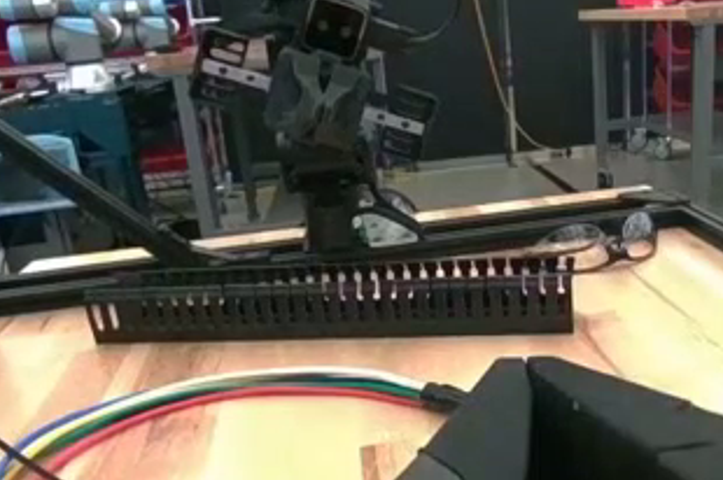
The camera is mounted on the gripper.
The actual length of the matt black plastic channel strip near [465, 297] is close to 405 mm.
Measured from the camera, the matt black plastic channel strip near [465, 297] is 590 mm away.
